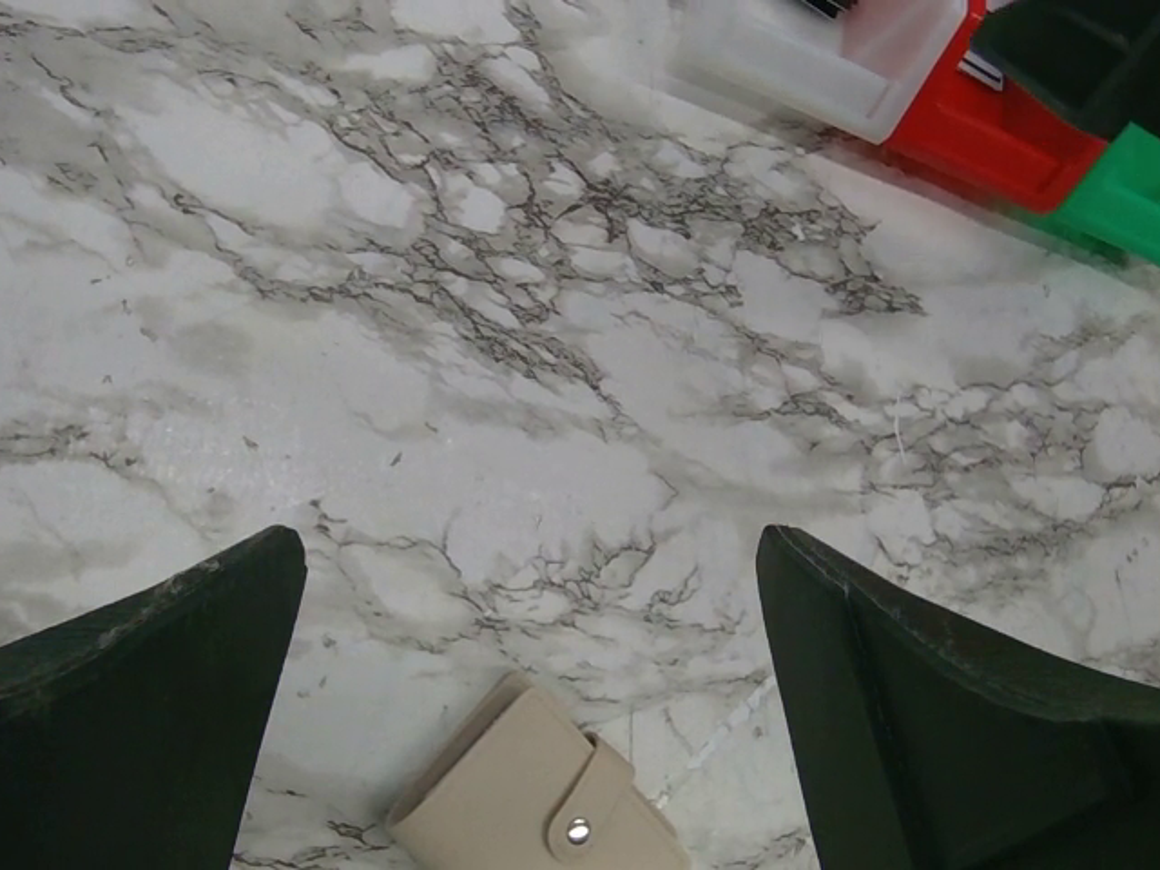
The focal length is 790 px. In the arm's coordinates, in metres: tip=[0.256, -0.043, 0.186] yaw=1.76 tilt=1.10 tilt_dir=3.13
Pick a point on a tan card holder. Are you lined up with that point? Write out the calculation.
Tan card holder: pixel (522, 802)
Going straight down, the gripper lands at: (384, 572)
Gap right in the picture: about 0.053 m
Gap up in the picture: about -0.085 m
Picture right, in the arm's axes = (cos(yaw), sin(yaw)) = (cos(1.76), sin(1.76)) = (-0.188, 0.982)
Picture up, in the arm's axes = (-sin(yaw), cos(yaw)) = (-0.982, -0.188)
Move = gap right * picture right + gap up * picture up = 0.053 * (-0.188, 0.982) + (-0.085) * (-0.982, -0.188) = (0.074, 0.068) m
Goal = tip + move = (0.256, -0.043) + (0.074, 0.068) = (0.330, 0.025) m
Length of the move = sqrt(0.074^2 + 0.068^2) = 0.100 m
Lined up (within 0.02 m)? 0.100 >= 0.02, so no
